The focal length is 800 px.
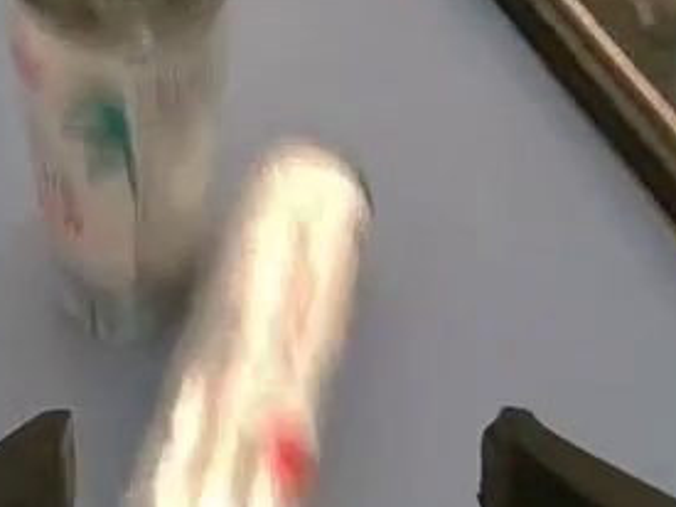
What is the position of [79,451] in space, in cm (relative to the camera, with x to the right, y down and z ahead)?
(-9.9, 7.6, 29.1)

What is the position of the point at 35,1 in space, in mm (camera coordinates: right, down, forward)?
(-76, -63, 196)

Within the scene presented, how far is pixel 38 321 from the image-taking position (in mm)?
317

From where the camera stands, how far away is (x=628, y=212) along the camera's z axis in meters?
0.41

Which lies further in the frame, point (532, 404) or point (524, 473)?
point (532, 404)

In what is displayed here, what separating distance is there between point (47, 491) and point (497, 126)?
377 mm

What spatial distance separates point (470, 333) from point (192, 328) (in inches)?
4.81

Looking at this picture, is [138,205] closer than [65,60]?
No

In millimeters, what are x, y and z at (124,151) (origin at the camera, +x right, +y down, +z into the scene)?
(-62, -29, 226)

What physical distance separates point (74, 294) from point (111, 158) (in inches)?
3.66

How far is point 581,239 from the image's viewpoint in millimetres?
400

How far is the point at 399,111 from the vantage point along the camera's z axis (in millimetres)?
421

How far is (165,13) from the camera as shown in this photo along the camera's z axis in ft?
0.65

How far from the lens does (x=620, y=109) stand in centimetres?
42.5

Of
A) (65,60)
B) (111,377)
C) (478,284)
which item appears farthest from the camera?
(478,284)

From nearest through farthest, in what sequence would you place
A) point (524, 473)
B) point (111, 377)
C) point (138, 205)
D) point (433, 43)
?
point (524, 473) < point (138, 205) < point (111, 377) < point (433, 43)

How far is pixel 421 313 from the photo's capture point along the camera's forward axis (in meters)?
0.36

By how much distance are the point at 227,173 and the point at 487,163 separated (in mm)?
130

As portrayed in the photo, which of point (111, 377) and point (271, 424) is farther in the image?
point (111, 377)

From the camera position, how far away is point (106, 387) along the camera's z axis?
0.31m

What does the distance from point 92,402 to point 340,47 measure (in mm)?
234

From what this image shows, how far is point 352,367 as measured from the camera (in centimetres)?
33.6

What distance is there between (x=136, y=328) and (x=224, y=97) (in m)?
0.14
